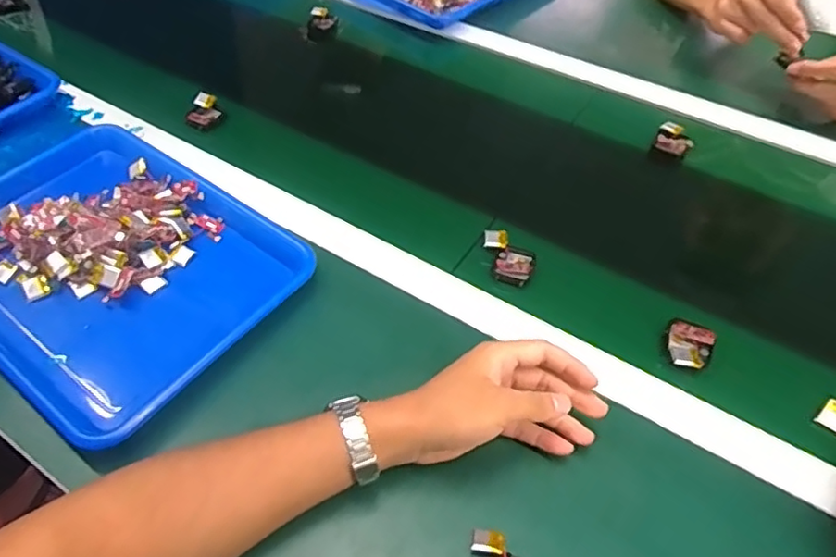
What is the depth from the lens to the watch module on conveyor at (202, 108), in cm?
72.1
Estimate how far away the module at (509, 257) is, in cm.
56.9
